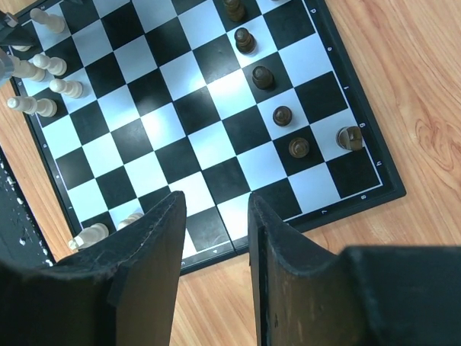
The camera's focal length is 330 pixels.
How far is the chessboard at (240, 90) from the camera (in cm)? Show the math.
Actual size ≈ 28.1 cm
Endpoints: (44, 162), (346, 52)
Size in pixels = √((346 − 44)² + (162 − 52)²) = 321 px
Depth = focal length × actual size ÷ size in pixels = 330 × 28.1 ÷ 321 = 28.9 cm
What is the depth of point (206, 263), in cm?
28.2
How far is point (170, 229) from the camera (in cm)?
11.2
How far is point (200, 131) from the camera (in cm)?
27.3
